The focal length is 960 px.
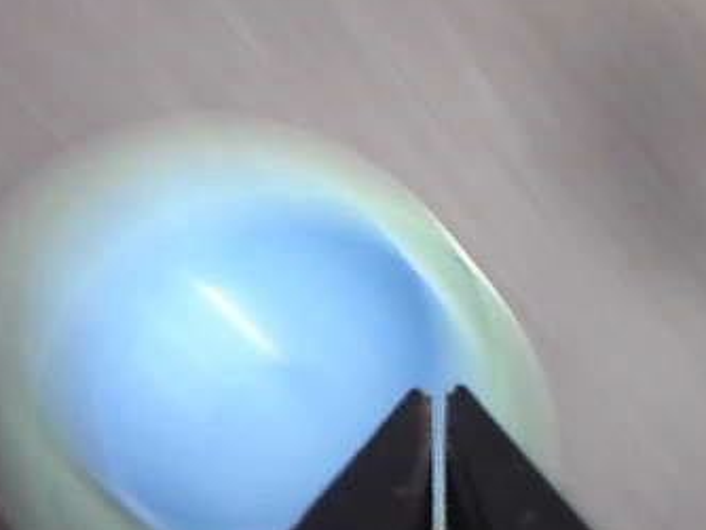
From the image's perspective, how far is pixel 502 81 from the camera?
0.51m

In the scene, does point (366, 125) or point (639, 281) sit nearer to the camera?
point (639, 281)

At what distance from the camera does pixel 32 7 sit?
0.49 meters

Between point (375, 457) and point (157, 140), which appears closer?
point (375, 457)

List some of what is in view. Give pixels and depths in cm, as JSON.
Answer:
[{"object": "plate", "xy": [1, 311], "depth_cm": 39.1}, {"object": "bowl", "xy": [235, 364], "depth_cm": 38.4}]

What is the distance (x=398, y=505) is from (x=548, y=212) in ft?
1.25

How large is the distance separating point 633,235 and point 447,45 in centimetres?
14.7

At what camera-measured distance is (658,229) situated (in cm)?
46.6

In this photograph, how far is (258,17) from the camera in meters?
0.51

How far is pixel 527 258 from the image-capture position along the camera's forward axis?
443 millimetres

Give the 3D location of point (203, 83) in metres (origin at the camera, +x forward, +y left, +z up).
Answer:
(0.477, 0.073, 0.090)

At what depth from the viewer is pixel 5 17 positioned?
481mm

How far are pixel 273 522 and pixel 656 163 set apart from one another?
0.901 feet

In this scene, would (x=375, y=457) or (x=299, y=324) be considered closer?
(x=375, y=457)

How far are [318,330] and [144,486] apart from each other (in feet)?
0.30

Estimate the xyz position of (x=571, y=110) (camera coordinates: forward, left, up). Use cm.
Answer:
(50.4, -11.7, 8.3)

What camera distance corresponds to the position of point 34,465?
13.98 inches

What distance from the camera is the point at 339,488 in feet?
0.32
